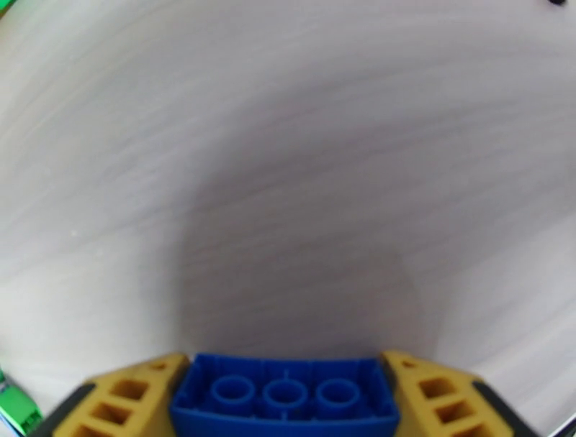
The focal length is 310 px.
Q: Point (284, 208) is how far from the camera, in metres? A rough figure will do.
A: Point (284, 208) sits about 0.09 metres away.
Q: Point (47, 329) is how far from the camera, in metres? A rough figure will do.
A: Point (47, 329) sits about 0.11 metres away.
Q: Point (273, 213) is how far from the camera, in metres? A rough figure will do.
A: Point (273, 213) sits about 0.09 metres away.
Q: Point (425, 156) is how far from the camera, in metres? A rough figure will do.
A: Point (425, 156) sits about 0.08 metres away.
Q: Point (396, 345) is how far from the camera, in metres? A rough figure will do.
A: Point (396, 345) sits about 0.09 metres away.
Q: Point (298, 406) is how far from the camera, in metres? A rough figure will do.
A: Point (298, 406) sits about 0.06 metres away.
